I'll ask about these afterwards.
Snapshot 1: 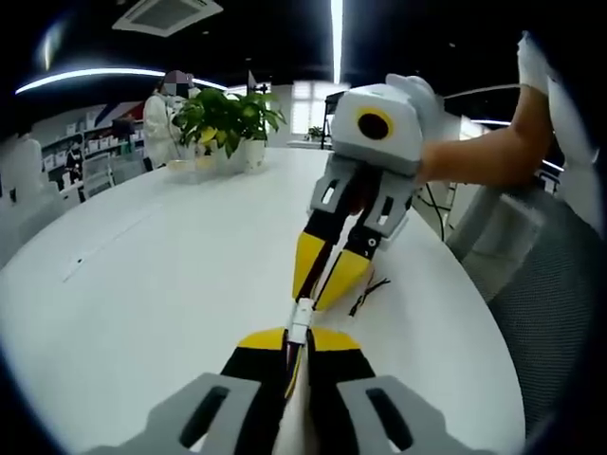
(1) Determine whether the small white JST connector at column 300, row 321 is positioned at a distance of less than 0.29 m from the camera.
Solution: Yes
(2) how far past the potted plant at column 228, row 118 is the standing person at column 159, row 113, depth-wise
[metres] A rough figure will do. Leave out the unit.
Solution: 0.45
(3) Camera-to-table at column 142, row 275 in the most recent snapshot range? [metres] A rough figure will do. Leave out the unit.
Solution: 0.18
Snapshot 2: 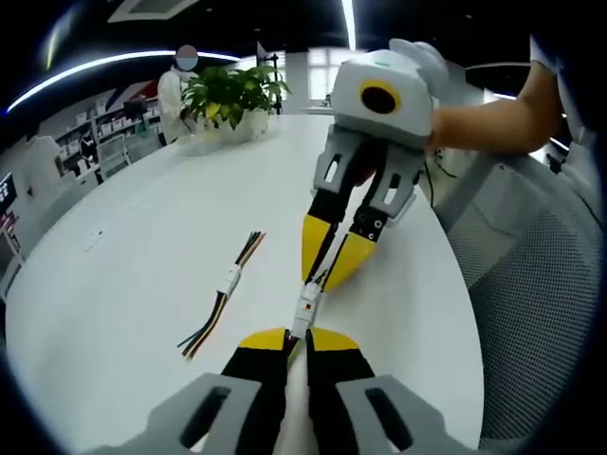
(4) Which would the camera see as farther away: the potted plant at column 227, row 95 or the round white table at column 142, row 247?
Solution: potted plant
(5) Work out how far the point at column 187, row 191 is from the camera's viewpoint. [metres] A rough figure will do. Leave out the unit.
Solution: 0.35
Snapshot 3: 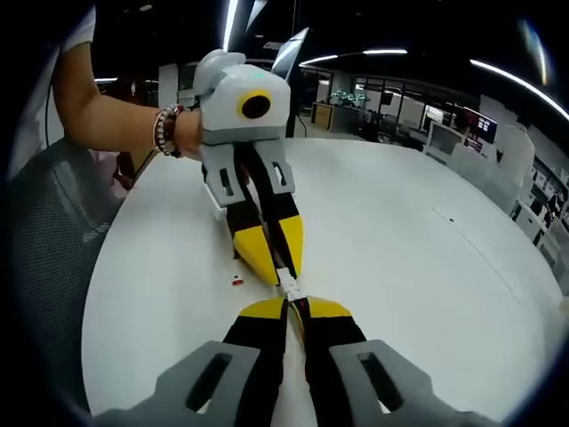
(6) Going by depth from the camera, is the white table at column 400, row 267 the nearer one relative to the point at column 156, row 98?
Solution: Yes
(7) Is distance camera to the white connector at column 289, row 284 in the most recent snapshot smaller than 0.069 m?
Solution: No
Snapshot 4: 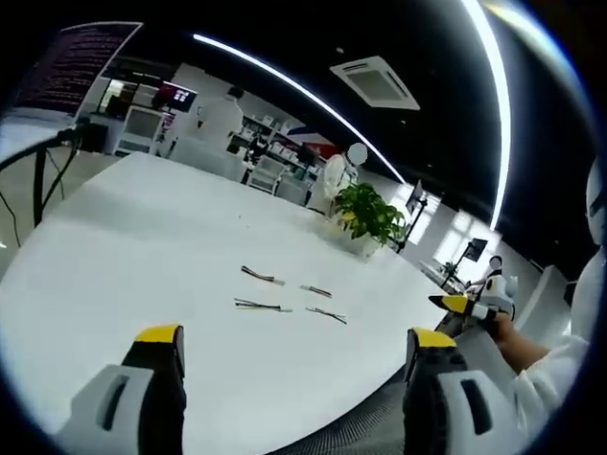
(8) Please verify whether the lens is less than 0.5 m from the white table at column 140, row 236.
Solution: Yes
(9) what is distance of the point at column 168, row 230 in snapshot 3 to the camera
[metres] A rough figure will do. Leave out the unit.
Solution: 0.20
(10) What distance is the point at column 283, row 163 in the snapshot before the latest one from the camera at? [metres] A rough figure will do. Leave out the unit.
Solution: 0.17
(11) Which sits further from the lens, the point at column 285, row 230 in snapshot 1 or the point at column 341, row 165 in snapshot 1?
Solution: point at column 285, row 230 in snapshot 1
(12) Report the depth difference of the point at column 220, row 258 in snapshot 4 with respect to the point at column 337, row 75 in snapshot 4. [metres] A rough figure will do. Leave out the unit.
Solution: -1.98
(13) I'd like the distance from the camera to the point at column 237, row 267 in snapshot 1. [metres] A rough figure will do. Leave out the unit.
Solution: 0.21
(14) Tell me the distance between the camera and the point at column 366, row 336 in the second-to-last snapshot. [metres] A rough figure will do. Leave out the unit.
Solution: 0.12
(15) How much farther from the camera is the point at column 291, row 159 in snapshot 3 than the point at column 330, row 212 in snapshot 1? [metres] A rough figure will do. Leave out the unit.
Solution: 0.27
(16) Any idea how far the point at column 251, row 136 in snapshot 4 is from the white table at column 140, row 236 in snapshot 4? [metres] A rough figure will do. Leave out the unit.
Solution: 5.39
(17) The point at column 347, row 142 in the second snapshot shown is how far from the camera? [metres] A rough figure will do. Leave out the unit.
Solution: 0.15
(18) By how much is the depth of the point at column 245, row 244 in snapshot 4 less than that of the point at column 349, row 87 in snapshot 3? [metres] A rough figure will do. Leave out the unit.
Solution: 4.28
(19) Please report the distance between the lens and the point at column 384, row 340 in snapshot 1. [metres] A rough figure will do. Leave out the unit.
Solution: 0.14
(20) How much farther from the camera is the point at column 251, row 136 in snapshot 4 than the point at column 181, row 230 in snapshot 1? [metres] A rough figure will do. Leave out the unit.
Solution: 4.65
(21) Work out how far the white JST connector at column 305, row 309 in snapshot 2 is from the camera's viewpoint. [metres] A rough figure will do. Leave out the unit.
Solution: 0.13
